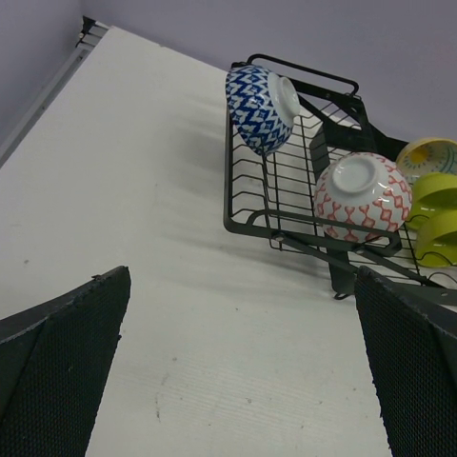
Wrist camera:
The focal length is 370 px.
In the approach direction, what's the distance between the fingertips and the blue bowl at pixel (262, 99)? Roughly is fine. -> About 31 centimeters
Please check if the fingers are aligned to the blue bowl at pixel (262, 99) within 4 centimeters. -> No
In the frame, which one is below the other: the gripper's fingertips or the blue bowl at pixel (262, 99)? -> The gripper's fingertips
